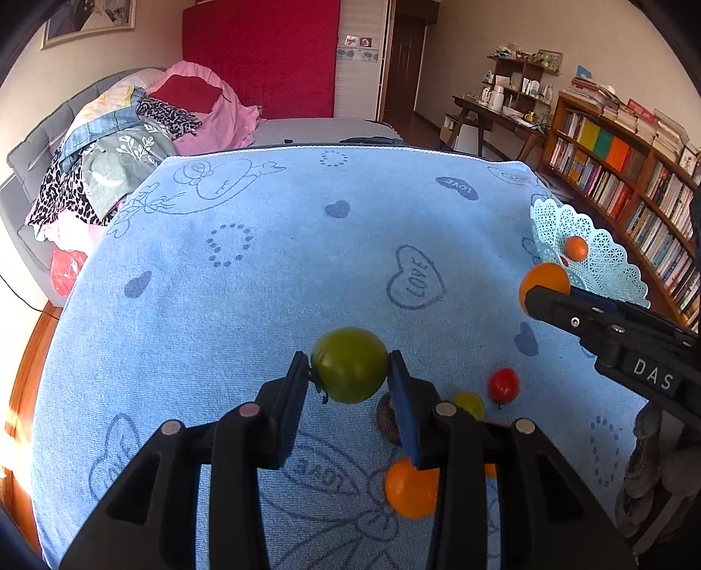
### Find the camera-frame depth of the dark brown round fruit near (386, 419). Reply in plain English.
The dark brown round fruit near (386, 419) has a depth from the camera of 150 mm.

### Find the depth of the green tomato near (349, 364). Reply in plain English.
The green tomato near (349, 364) has a depth from the camera of 109 mm.

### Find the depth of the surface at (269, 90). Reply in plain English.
The surface at (269, 90) has a depth from the camera of 2220 mm.

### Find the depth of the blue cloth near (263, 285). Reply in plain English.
The blue cloth near (263, 285) has a depth from the camera of 226 mm.

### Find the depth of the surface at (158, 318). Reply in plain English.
The surface at (158, 318) has a depth from the camera of 189 mm.

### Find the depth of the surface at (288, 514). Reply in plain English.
The surface at (288, 514) has a depth from the camera of 117 mm.

